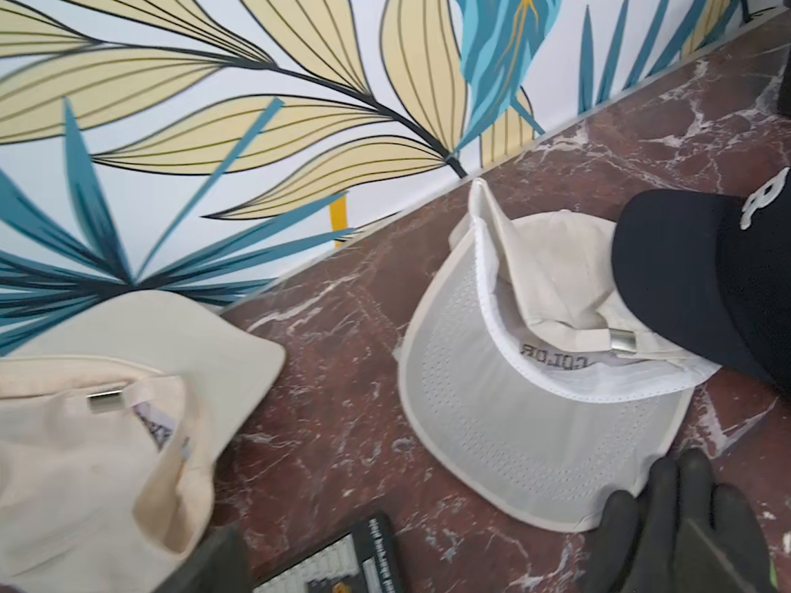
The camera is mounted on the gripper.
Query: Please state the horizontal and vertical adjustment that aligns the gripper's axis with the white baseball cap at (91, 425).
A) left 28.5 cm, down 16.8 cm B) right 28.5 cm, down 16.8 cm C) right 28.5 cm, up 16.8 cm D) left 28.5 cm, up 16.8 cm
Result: A
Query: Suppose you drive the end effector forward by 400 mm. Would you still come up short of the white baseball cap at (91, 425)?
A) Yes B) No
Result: B
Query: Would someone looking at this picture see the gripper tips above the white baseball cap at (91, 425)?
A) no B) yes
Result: A
